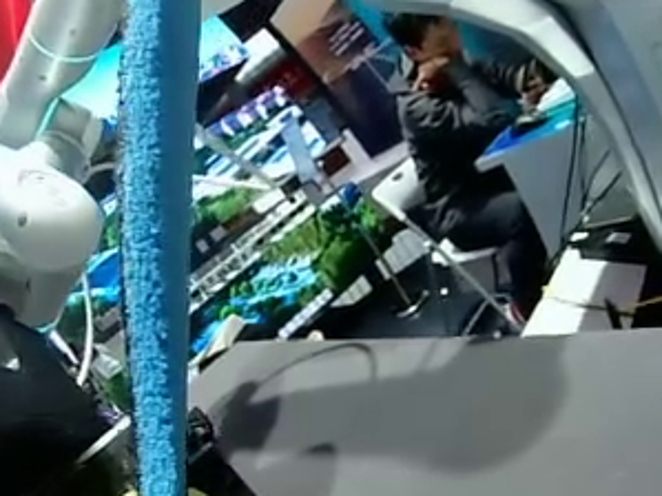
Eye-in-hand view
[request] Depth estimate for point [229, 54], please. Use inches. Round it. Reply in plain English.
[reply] In this image, the depth of point [229, 54] is roughly 116 in.
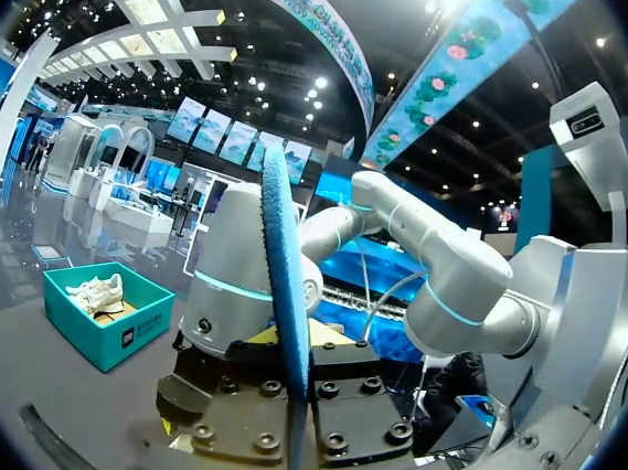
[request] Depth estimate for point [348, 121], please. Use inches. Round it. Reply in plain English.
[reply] In this image, the depth of point [348, 121] is roughly 218 in.
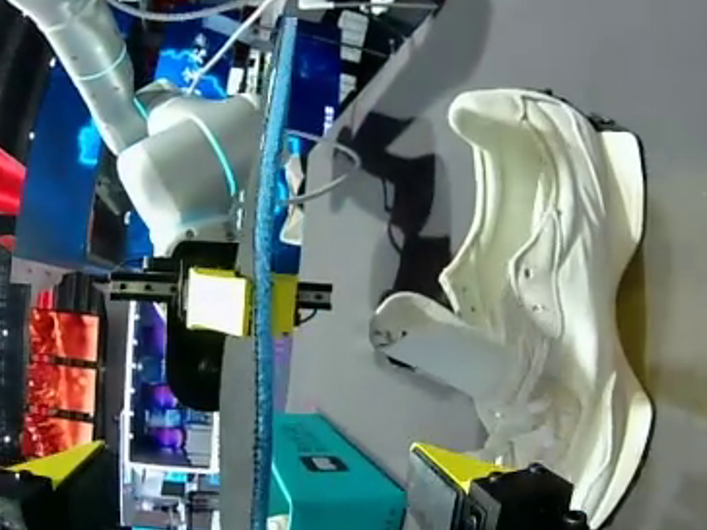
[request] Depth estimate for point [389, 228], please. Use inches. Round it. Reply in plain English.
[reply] In this image, the depth of point [389, 228] is roughly 23 in.
